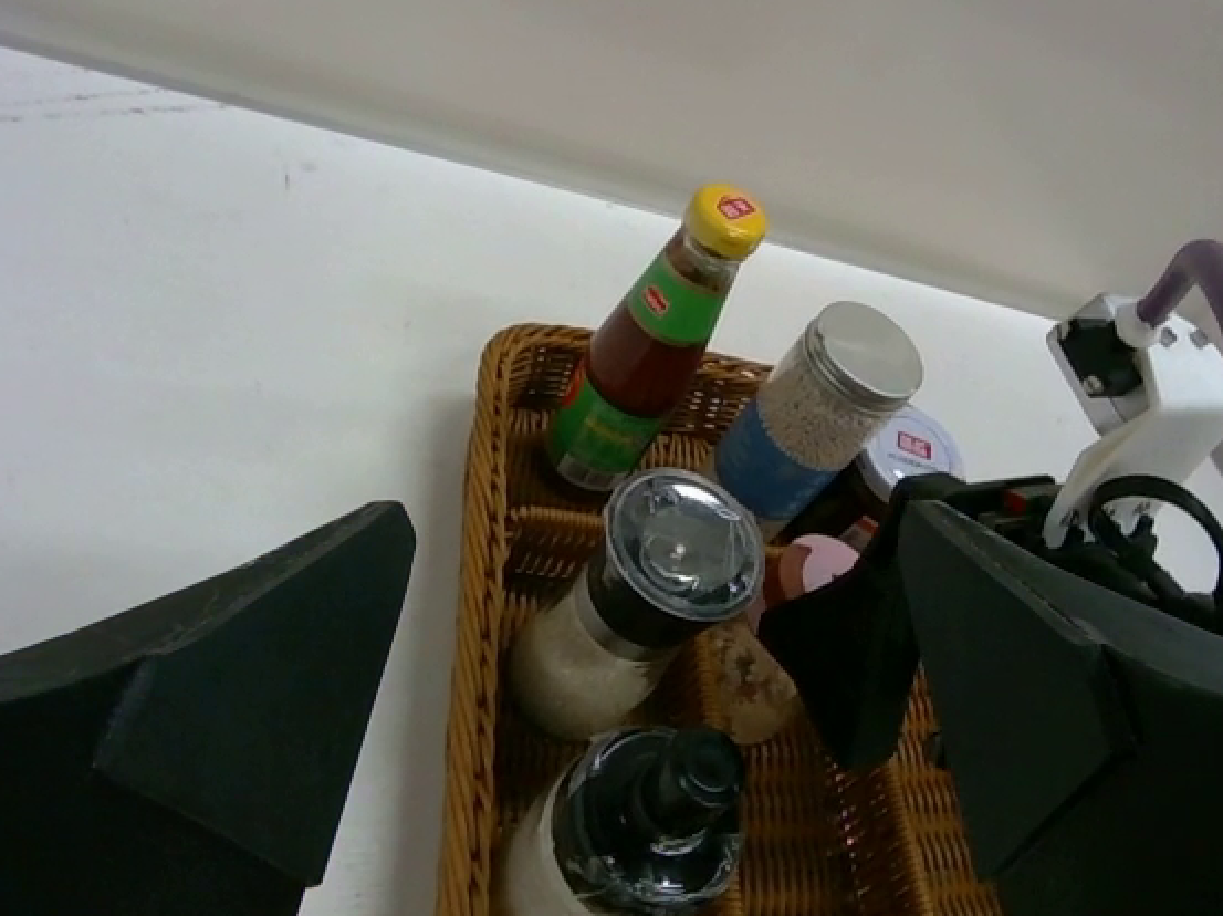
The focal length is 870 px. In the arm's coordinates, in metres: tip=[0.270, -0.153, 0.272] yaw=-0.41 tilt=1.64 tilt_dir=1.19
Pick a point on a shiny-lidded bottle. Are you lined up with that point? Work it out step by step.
Shiny-lidded bottle: at (633, 839)
Spot straight below the gripper: (388, 908)
Offset right in the picture: about 0.052 m
Offset up in the picture: about -0.005 m (measured in the arm's xy plane; from this camera angle, the point appears above the landing spot)
Picture right, in the arm's axes = (cos(yaw), sin(yaw)) = (cos(-0.41), sin(-0.41)) = (0.917, -0.399)
Picture up, in the arm's axes = (-sin(yaw), cos(yaw)) = (0.399, 0.917)
Move = offset right * picture right + offset up * picture up = 0.052 * (0.917, -0.399) + (-0.005) * (0.399, 0.917) = (0.046, -0.025) m
Goal = tip + move = (0.270, -0.153) + (0.046, -0.025) = (0.316, -0.178) m
Distance to move = sqrt(0.046^2 + (-0.025)^2) = 0.052 m
Lined up (within 0.02 m)? 0.052 >= 0.02, so no
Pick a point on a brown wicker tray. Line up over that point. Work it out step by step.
Brown wicker tray: at (854, 857)
Spot straight below the gripper: (388, 908)
Offset right in the picture: about 0.195 m
Offset up in the picture: about 0.035 m
Picture right, in the arm's axes = (cos(yaw), sin(yaw)) = (cos(-0.41), sin(-0.41)) = (0.917, -0.399)
Picture up, in the arm's axes = (-sin(yaw), cos(yaw)) = (0.399, 0.917)
Move = offset right * picture right + offset up * picture up = 0.195 * (0.917, -0.399) + 0.035 * (0.399, 0.917) = (0.193, -0.046) m
Goal = tip + move = (0.270, -0.153) + (0.193, -0.046) = (0.463, -0.199) m
Distance to move = sqrt(0.193^2 + (-0.046)^2) = 0.198 m
Already lined up (within 0.02 m)? 0.198 >= 0.02, so no
